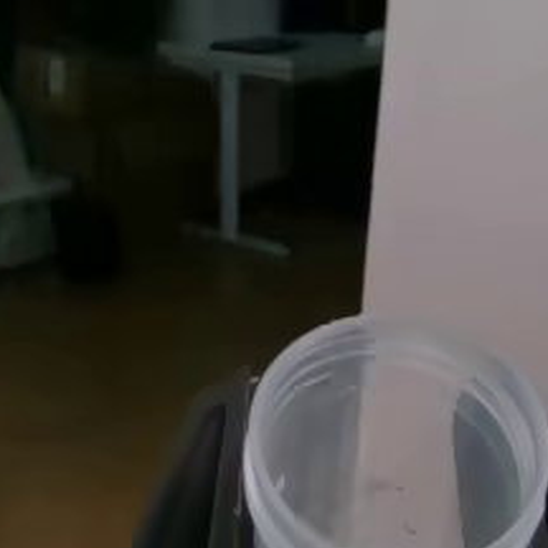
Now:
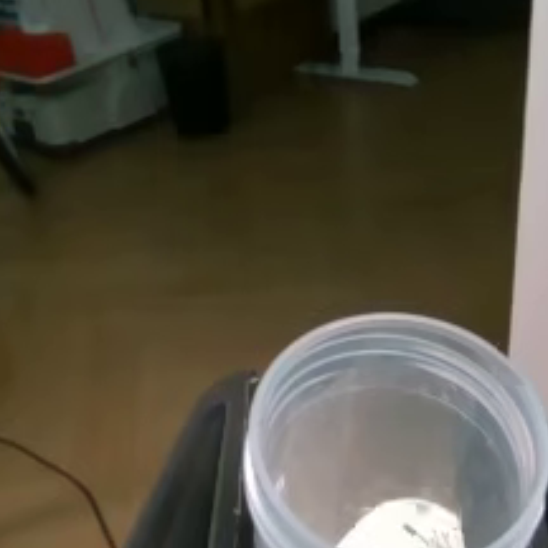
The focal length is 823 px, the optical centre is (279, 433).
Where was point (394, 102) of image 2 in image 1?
[267, 269]
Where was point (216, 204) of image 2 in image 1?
[97, 348]
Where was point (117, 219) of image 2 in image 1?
[0, 355]
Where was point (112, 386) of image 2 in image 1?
out of view
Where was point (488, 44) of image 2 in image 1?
[352, 225]
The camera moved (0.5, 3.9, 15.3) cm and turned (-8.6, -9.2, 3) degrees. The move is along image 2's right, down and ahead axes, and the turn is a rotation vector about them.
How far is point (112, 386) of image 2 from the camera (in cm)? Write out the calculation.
In image 1: out of view, so can't triangulate
Depth by eye ≈ 177.2 cm
